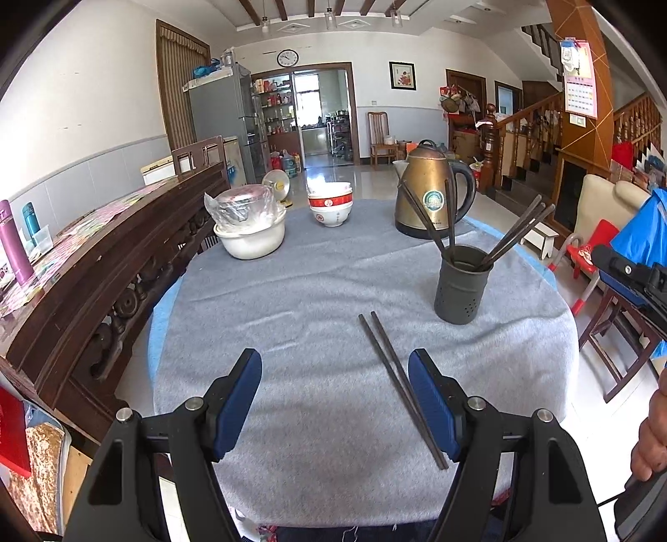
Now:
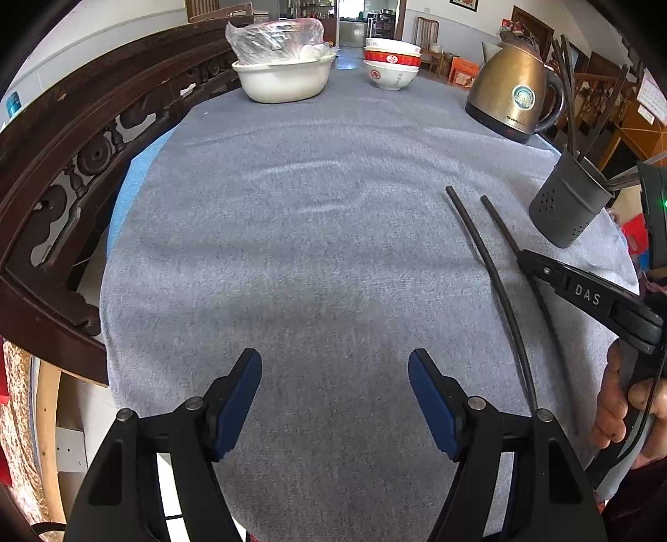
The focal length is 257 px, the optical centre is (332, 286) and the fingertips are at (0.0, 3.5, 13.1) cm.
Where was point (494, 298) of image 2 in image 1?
[390, 380]
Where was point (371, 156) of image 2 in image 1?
[313, 302]
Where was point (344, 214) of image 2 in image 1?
[295, 348]
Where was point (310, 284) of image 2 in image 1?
[277, 391]
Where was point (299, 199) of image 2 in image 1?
[269, 342]
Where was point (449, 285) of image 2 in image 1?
[356, 379]
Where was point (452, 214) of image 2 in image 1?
[364, 333]
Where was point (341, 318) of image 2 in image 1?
[294, 406]
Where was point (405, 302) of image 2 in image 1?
[329, 394]
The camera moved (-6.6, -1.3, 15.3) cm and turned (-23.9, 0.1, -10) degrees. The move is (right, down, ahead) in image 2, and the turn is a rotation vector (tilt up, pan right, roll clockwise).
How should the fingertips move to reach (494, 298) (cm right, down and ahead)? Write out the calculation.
Same point in image 1: (390, 380)
Lens distortion: too large to triangulate
Depth ≈ 17.4 cm
Right of the camera ≈ 12.8 cm
Down from the camera ≈ 0.9 cm
Offset = (right, down, depth) - fingertips = (12.8, 0.9, 17.4) - (0.0, 3.5, 13.1) = (12.8, -2.6, 4.3) cm
Between the fingers? no
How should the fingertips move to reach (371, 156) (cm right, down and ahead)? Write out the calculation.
Same point in image 1: (313, 302)
Lens distortion: too large to triangulate
Depth ≈ 25.9 cm
Right of the camera ≈ 4.3 cm
Down from the camera ≈ -14.6 cm
Offset = (right, down, depth) - fingertips = (4.3, -14.6, 25.9) - (0.0, 3.5, 13.1) = (4.3, -18.1, 12.8) cm
Between the fingers? no
